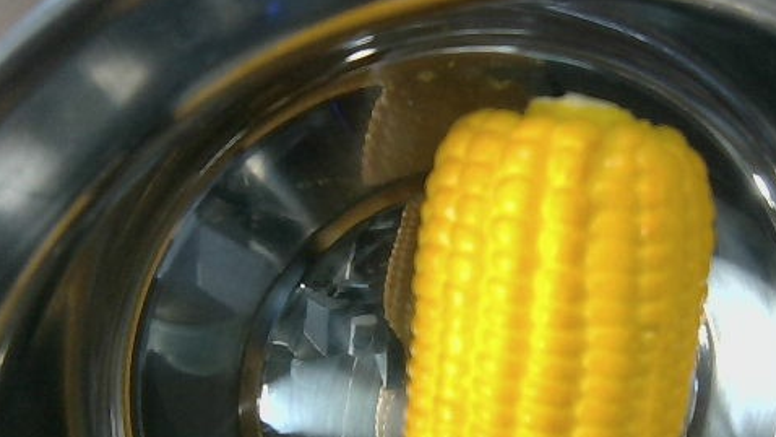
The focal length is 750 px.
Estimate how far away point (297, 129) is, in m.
0.164
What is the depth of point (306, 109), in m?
0.161
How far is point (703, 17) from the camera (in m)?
0.141
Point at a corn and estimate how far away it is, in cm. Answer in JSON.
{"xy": [565, 242], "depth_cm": 11.6}
